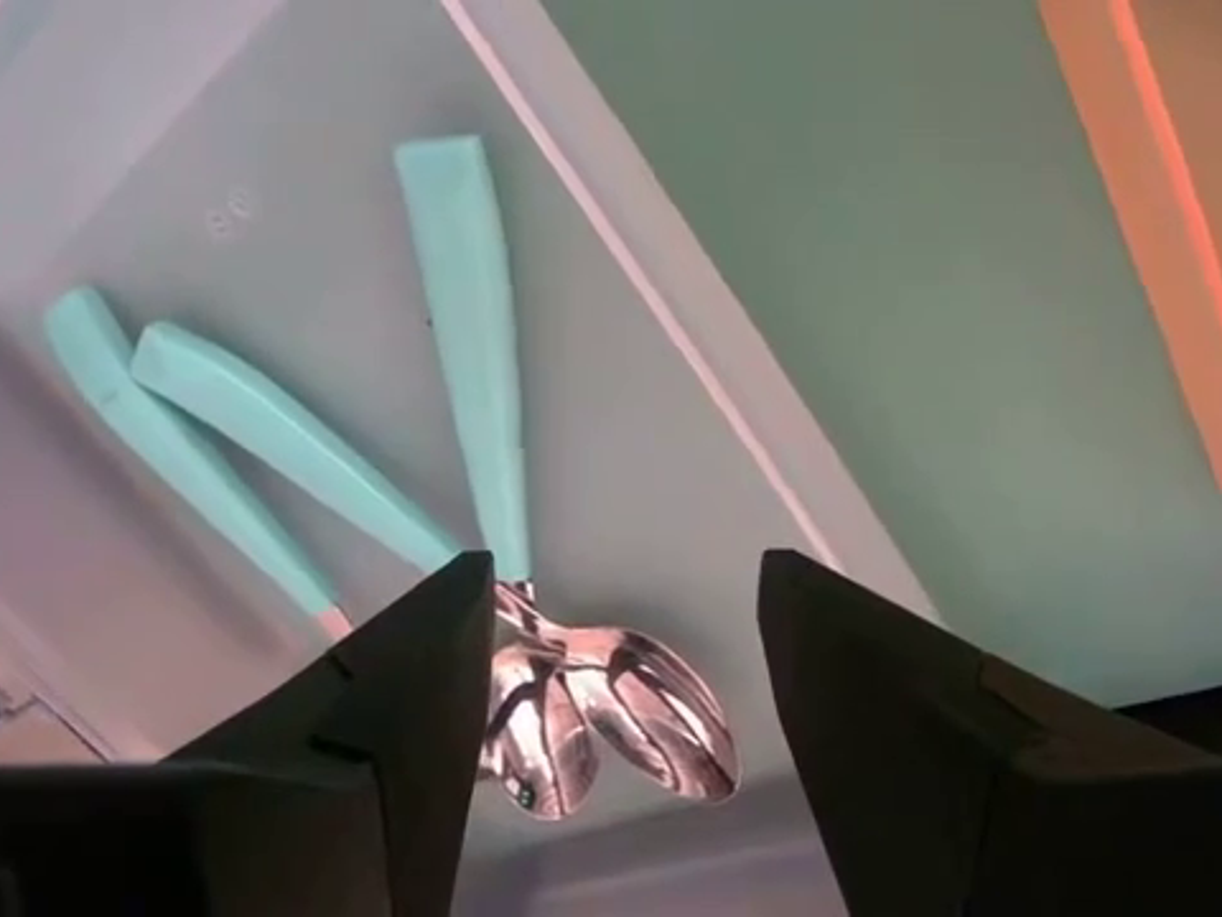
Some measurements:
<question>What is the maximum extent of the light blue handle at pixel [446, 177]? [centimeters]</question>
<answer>approximately 10.5 cm</answer>
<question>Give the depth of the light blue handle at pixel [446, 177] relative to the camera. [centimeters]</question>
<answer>approximately 17.2 cm</answer>
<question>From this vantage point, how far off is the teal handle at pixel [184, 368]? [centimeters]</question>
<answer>approximately 20.6 cm</answer>
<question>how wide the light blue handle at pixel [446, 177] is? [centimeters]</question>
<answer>approximately 1.7 cm</answer>
